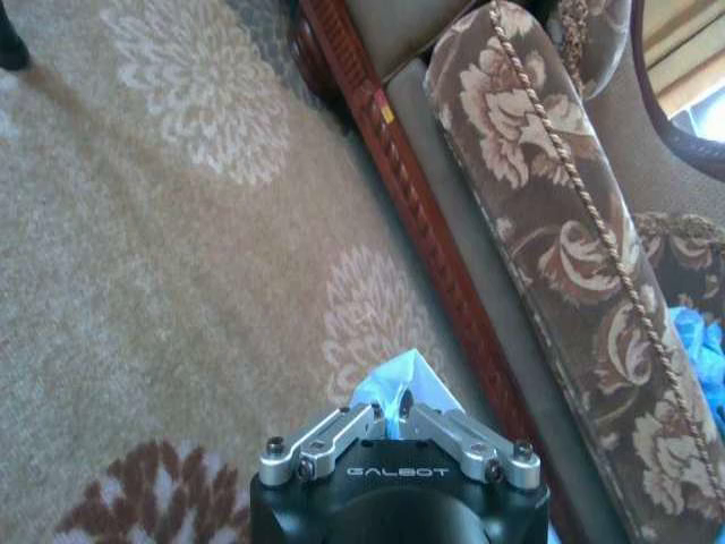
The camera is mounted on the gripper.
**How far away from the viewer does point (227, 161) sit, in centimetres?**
Around 58.9 centimetres

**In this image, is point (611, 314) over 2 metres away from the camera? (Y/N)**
N

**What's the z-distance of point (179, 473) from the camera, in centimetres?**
Around 39.6 centimetres

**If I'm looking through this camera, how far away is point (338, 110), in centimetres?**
Around 93.6 centimetres

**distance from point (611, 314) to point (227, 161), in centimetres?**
Around 70.9 centimetres

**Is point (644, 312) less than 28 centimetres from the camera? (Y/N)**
N

